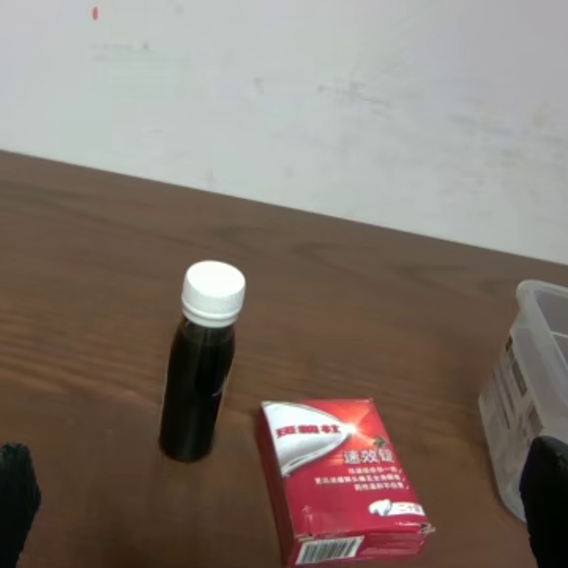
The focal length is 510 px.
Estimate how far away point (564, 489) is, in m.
0.08
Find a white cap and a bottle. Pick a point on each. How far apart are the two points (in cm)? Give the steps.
White cap: pixel (216, 283), depth ≈ 23.9 cm
Bottle: pixel (202, 354), depth ≈ 25.0 cm
Offset across the image ≈ 3.5 cm
Depth offset = 25.0 - 23.9 = 1.1 cm
Total distance = √(offset across the image² + depth offset²) = √(3.5² + 1.1²) = 3.7 cm
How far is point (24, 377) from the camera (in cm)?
31.8
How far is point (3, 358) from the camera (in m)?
0.33
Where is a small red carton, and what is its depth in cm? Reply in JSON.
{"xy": [349, 513], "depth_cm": 24.4}
